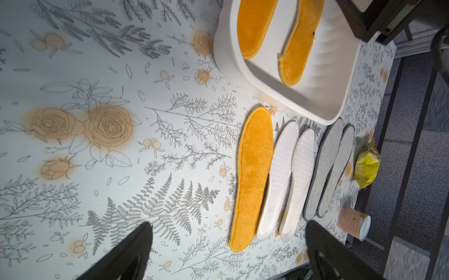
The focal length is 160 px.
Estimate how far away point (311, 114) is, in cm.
22.5
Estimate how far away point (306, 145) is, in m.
0.343
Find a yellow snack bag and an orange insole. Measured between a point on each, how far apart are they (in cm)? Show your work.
Yellow snack bag: pixel (368, 158), depth ≈ 46.8 cm
Orange insole: pixel (256, 138), depth ≈ 26.4 cm
Difference across the image ≈ 37.6 cm
Depth difference = 46.8 - 26.4 = 20.4 cm
Distance = √(difference across the image² + depth difference²) = √(37.6² + 20.4²) = 42.8 cm
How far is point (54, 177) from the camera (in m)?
0.147
